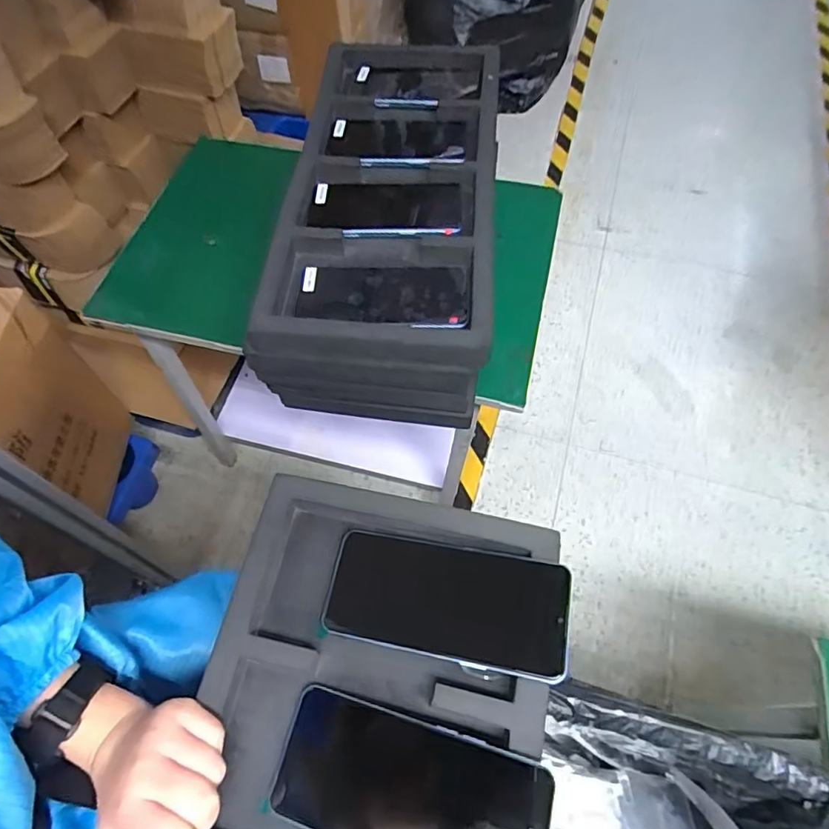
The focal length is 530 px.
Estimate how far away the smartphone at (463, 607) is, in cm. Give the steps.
Edge pixels: (332, 579), (568, 626)
Actual span across the view ≈ 16.7 cm
Span in the image = √((568 − 332)² + (626 − 579)²) = 241 px
Depth = focal length × actual span / span in the image = 530 × 16.7 / 241 = 36.7 cm
